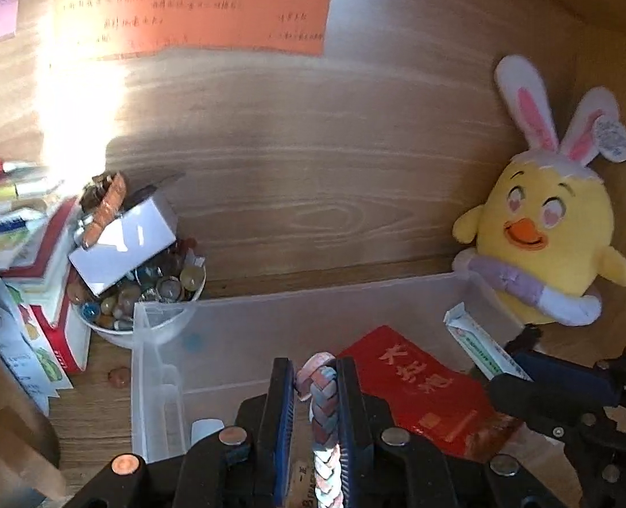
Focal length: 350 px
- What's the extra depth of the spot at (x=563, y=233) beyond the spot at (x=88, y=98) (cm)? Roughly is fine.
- 6 cm.
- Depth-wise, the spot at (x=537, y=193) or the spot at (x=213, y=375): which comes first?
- The spot at (x=213, y=375).
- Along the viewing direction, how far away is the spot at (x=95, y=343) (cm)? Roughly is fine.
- 25 cm.
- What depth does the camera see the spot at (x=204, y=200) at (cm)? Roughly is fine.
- 29 cm.
